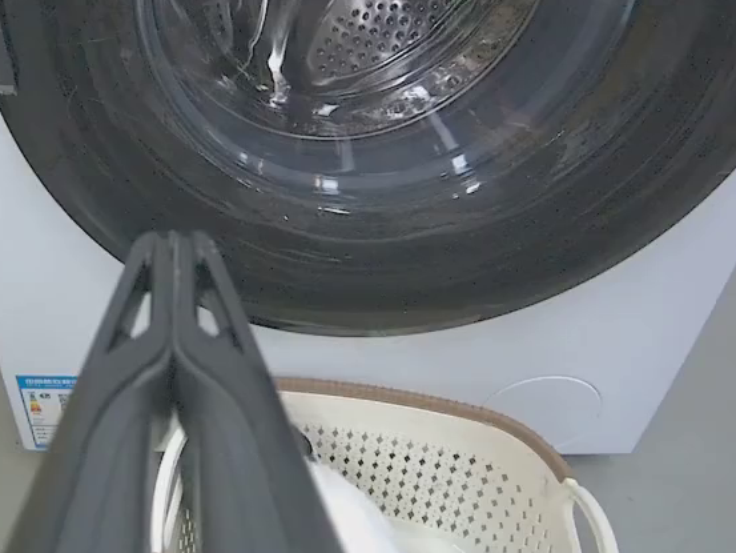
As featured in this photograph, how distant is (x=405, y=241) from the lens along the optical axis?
19.22 inches

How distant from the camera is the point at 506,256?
495mm

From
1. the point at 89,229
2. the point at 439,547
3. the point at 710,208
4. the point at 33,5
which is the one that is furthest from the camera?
the point at 439,547

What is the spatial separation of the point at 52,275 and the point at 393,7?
329 mm

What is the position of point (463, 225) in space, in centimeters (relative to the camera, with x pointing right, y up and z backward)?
(6.5, 3.6, -49.0)

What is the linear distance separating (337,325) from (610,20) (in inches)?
10.82

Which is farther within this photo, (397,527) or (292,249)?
(397,527)

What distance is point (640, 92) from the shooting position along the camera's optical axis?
446 mm

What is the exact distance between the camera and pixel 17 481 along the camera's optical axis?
629 mm

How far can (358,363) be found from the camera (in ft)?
1.954

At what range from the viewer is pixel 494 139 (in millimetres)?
499

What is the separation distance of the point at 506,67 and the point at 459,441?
0.312m

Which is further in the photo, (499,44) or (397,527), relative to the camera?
(397,527)

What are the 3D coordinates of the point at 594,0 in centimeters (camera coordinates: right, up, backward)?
(14.3, 17.8, -44.9)

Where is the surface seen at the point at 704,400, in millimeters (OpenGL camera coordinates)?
(368, -136, -857)

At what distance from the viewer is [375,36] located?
46.1 cm

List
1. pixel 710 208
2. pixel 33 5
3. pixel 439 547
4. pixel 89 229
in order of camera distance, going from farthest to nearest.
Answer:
1. pixel 439 547
2. pixel 710 208
3. pixel 89 229
4. pixel 33 5

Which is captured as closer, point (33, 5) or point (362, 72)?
point (33, 5)

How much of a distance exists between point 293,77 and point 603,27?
0.665ft

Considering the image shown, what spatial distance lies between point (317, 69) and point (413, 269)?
0.526 feet

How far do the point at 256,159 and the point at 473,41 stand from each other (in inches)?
6.81

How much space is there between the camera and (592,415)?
68.7 cm

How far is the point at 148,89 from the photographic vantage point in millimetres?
410
